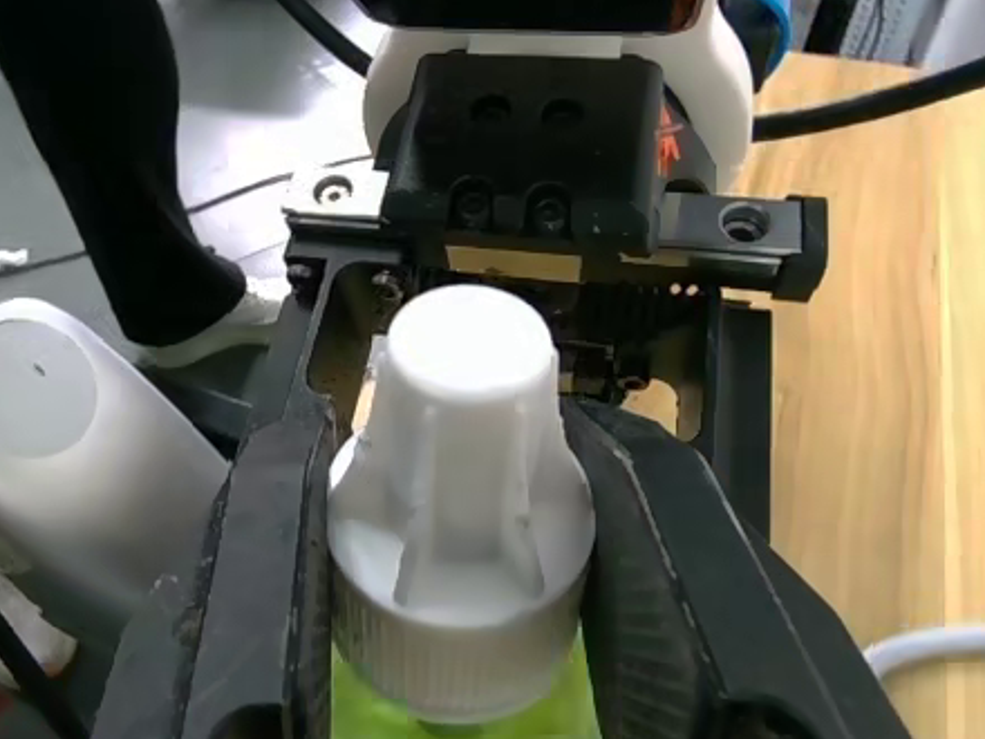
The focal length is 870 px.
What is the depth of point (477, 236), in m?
0.12
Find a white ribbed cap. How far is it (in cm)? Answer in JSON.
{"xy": [457, 520], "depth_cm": 7.7}
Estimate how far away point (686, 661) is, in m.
0.06
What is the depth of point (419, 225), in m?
0.13
